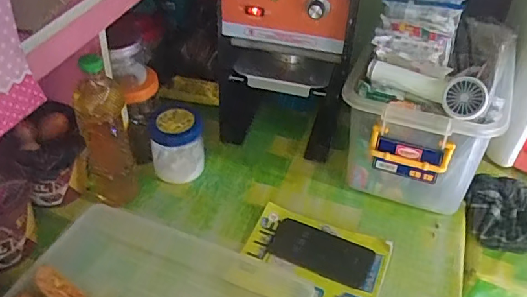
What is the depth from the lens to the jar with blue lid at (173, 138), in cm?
85.5
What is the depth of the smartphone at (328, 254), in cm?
74.8
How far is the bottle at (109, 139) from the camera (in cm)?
74.7
